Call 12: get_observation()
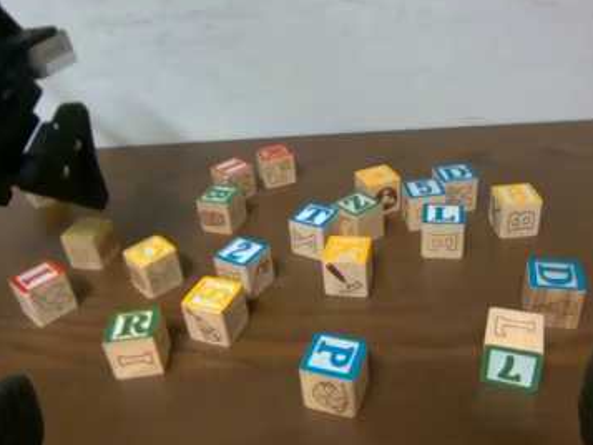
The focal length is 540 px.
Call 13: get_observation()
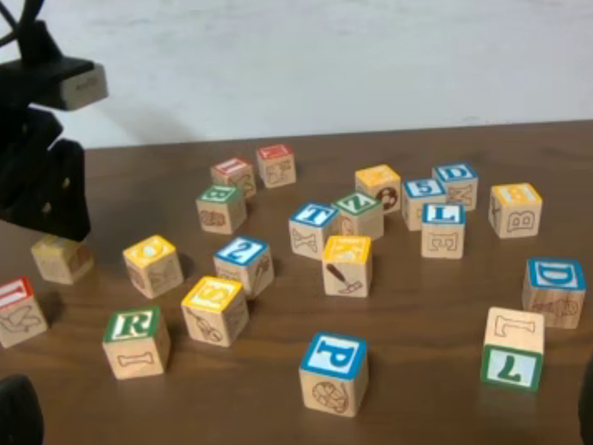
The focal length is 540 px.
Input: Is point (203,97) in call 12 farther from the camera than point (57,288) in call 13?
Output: yep
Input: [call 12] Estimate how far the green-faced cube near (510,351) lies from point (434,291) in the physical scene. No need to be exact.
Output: 92 millimetres
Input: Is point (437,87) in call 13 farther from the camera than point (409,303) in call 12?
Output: yep
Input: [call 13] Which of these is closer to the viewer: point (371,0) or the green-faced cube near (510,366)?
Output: the green-faced cube near (510,366)
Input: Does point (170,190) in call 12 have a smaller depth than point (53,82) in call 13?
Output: nope
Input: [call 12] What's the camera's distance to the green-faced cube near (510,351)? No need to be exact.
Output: 281 millimetres
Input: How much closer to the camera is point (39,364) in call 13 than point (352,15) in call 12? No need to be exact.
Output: 203 millimetres
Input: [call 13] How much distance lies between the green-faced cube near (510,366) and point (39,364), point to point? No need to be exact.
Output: 288 millimetres
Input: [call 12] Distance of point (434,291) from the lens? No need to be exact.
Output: 369 millimetres
